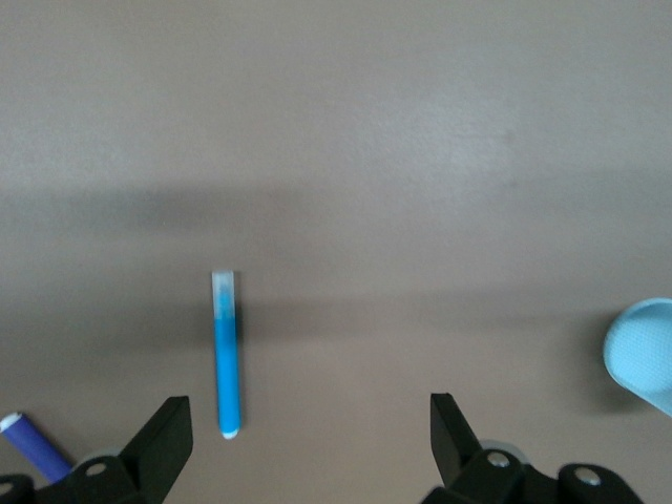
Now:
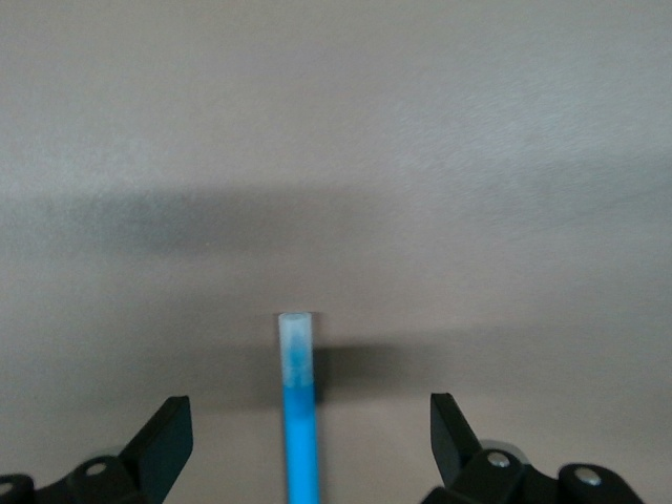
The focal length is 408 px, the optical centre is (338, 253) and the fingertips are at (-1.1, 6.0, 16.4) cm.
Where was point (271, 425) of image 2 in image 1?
[205, 354]
